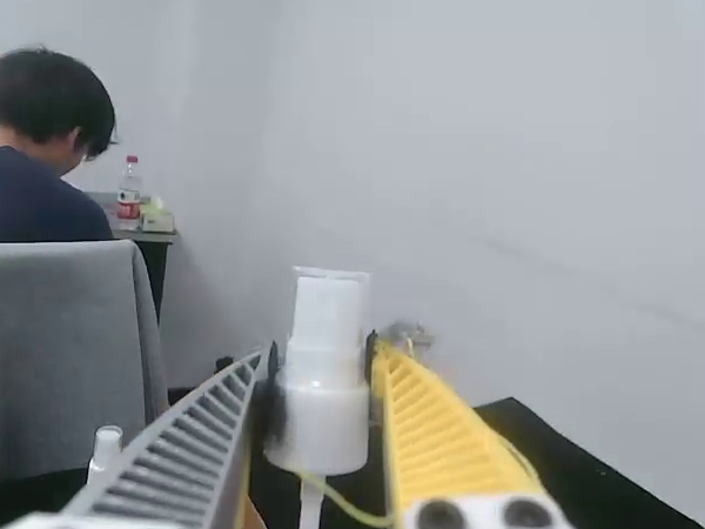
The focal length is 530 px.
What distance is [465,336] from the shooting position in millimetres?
1070

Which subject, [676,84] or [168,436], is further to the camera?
[676,84]

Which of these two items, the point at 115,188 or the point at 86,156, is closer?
the point at 86,156

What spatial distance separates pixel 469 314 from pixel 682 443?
41.5cm

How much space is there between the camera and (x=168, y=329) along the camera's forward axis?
2.032 metres

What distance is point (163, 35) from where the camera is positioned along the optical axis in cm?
174.7

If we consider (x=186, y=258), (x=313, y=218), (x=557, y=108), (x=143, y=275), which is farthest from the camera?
(x=186, y=258)

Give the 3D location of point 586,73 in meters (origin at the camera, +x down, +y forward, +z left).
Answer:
(-0.311, 0.877, -0.382)

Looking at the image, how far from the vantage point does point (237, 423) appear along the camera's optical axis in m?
0.101

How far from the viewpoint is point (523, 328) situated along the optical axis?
96.3 cm

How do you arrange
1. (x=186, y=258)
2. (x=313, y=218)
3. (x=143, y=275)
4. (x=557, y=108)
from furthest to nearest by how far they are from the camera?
(x=186, y=258)
(x=313, y=218)
(x=557, y=108)
(x=143, y=275)

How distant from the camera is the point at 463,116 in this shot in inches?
42.50

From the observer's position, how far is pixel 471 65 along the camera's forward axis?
1063 millimetres

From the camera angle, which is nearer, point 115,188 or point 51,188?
point 51,188

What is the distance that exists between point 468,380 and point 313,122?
0.835m

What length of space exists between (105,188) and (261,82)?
63.9 cm

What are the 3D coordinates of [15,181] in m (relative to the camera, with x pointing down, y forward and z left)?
(-0.128, 0.817, 0.520)

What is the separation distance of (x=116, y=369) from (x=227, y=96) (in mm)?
1305

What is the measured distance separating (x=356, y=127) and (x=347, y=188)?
156 millimetres

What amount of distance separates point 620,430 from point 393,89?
843 millimetres

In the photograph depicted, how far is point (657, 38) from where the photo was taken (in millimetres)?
790

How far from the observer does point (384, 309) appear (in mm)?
1273

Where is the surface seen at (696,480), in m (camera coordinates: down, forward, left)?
(0.290, 0.728, -0.463)
